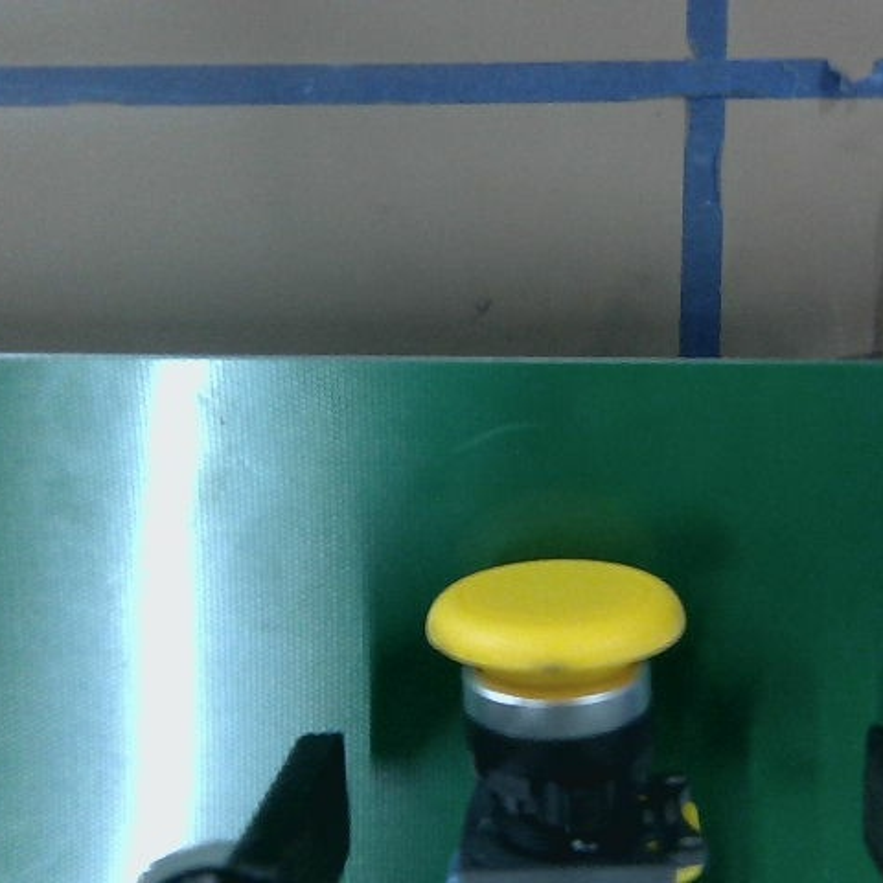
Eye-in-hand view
Q: What's the camera's distance to the yellow button at x=543, y=626? Round it. Write numbers in words.
A: Thirteen centimetres.
Q: Length of the yellow button at x=543, y=626? Round it. Write numbers in words.
A: Four centimetres.
